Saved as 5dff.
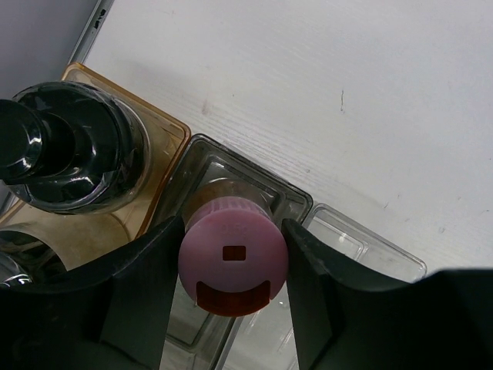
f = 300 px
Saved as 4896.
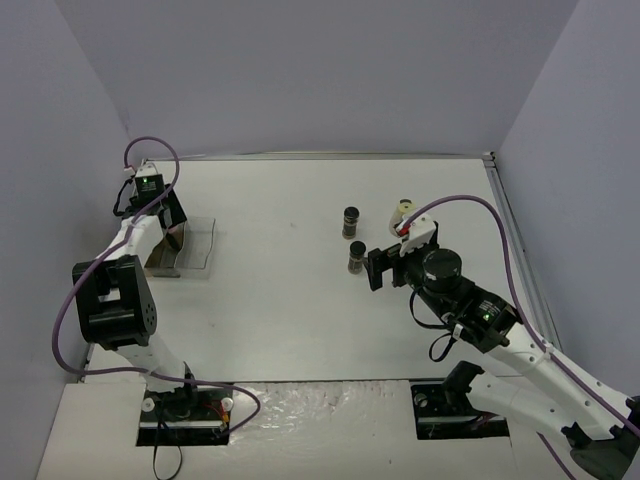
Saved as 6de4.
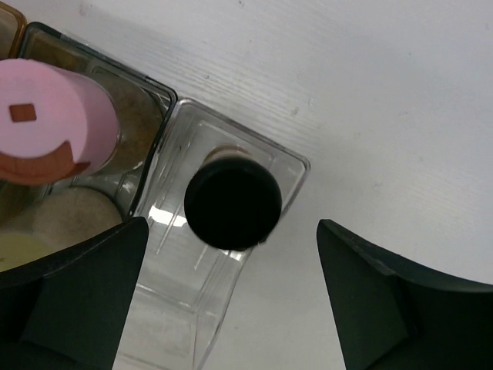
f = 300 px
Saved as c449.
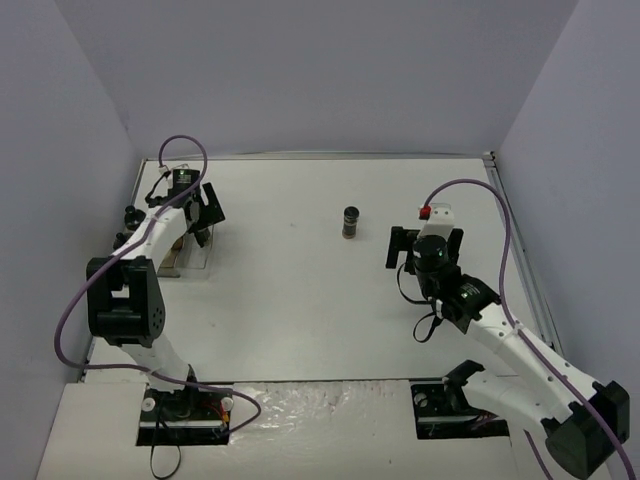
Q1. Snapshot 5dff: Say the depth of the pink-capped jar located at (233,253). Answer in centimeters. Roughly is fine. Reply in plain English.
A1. The camera is 11 centimeters from the pink-capped jar located at (233,253).

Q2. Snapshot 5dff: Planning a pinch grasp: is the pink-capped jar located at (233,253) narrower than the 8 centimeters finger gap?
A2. Yes

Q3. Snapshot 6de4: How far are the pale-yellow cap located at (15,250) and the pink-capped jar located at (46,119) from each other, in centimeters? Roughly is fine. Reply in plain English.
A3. I'd say 7 centimeters.

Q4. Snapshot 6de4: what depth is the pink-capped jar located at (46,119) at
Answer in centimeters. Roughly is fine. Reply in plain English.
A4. 11 centimeters from the camera.

